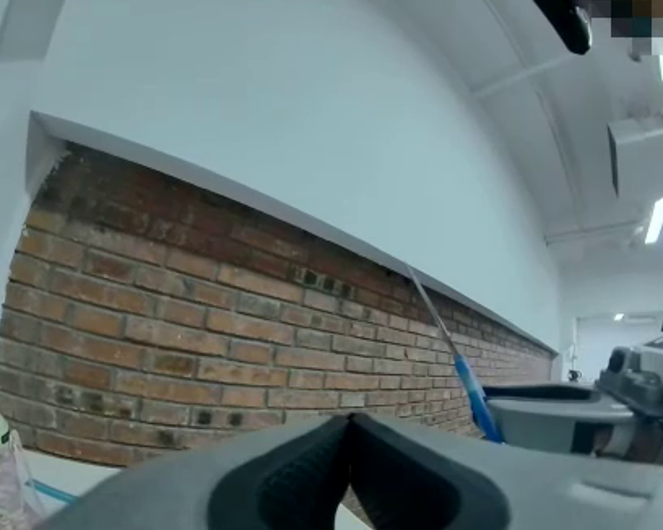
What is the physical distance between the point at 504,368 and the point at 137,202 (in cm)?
249.7

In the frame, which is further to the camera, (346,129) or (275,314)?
(346,129)

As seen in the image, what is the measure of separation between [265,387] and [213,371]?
0.472 feet

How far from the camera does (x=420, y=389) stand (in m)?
0.949

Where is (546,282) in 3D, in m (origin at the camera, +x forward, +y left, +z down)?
(2.721, -3.006, 0.151)

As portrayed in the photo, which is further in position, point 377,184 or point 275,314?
point 377,184

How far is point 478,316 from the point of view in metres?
1.416

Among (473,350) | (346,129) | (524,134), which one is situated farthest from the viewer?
(524,134)

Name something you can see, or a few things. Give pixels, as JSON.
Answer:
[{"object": "scissors", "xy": [457, 358]}]

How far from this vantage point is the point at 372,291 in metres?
0.863

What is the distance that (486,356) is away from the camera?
146.0 cm

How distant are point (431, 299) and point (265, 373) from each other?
0.825 m

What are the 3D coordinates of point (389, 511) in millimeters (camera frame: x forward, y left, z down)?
(63, -20, 92)

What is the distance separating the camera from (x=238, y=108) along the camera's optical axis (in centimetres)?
51.2

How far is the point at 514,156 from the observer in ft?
7.508

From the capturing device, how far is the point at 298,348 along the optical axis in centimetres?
66.3

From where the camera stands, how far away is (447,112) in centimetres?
123.8

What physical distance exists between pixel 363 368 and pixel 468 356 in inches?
35.58
